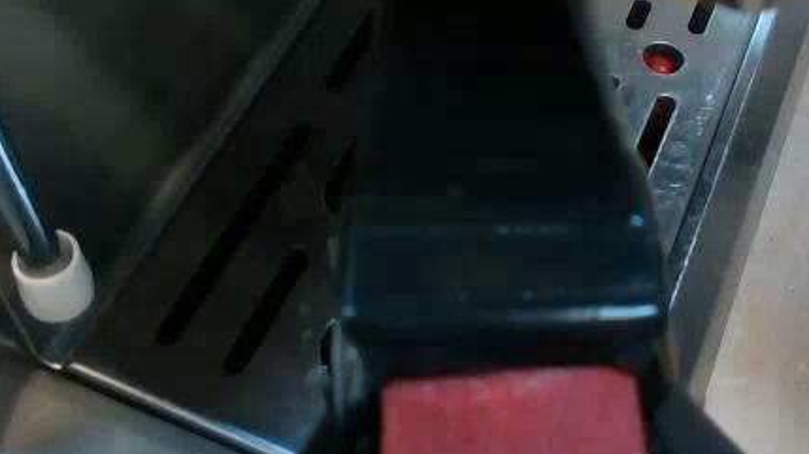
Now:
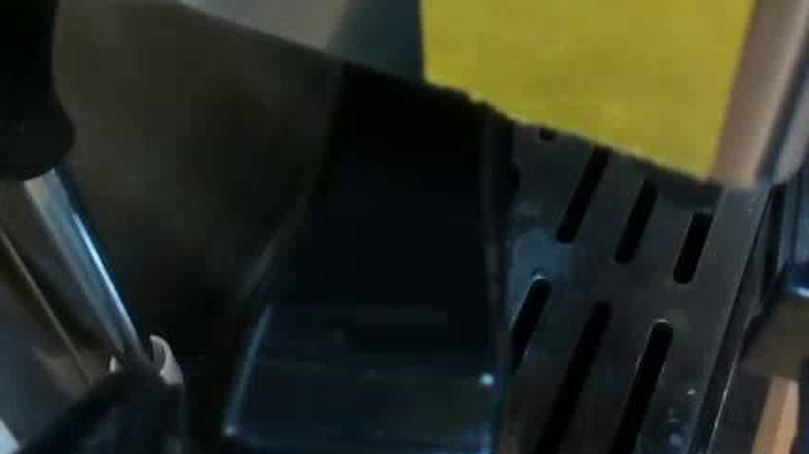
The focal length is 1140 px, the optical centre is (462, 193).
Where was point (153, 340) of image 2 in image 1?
[59, 234]
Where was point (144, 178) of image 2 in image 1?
[50, 55]
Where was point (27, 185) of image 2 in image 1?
out of view
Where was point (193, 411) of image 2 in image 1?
[103, 316]
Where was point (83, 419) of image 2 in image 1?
on the gripper
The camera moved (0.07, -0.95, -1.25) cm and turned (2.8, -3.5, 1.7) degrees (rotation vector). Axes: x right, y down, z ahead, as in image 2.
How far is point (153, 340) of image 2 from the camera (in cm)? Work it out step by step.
Same point in image 1: (59, 234)
Lens distortion: small
Without the rotation = (59, 234) rotated by (-2.8, 3.5, -1.7) degrees = (137, 299)
Shift in y = 299 - 340 = -41 px
Pixels from centre = 299 - 193 = 106 px
Depth = (focal length × move down - pixels from centre × move ahead) / shift = (1140 × (-0.95) - 106 × (-1.25)) / (-41) = (-1083 - (-132.5)) / (-41) = -950.5 / (-41) = 23.2 cm
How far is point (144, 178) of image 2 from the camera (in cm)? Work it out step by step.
Same point in image 1: (50, 55)
Lens distortion: small
Without the rotation = (50, 55) rotated by (-2.8, 3.5, -1.7) degrees = (126, 124)
Shift in y = 124 - 178 = -54 px
Pixels from centre = 124 - 193 = -69 px
Depth = (focal length × move down - pixels from centre × move ahead) / shift = (1140 × (-0.95) - (-69) × (-1.25)) / (-54) = (-1083 - 86.25) / (-54) = -1169.25 / (-54) = 21.7 cm
